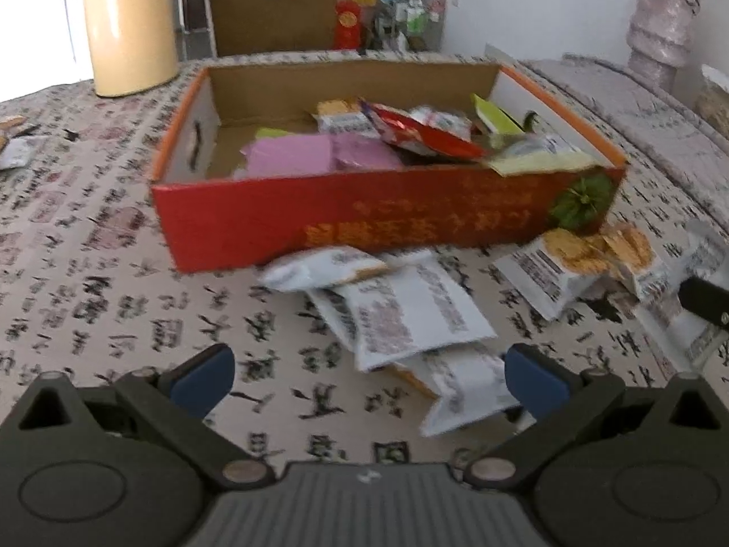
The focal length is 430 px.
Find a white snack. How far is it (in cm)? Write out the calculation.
Position in the image: (326, 266)
Edge pixels: (259, 279), (378, 259)
Span in pixels = √((378 − 259)² + (279 − 259)²) = 121 px
Real span ≈ 6.3 cm
Distance from the camera = focal length × real span ÷ span in pixels = 430 × 6.3 ÷ 121 = 22.4 cm
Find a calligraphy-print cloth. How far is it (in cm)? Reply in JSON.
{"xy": [55, 274], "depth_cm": 24.5}
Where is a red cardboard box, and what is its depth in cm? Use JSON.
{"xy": [216, 220], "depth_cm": 23.4}
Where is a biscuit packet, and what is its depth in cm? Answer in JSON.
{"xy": [550, 271], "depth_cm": 25.5}
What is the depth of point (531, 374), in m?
0.115
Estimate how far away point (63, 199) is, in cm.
31.6
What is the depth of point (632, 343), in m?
0.233
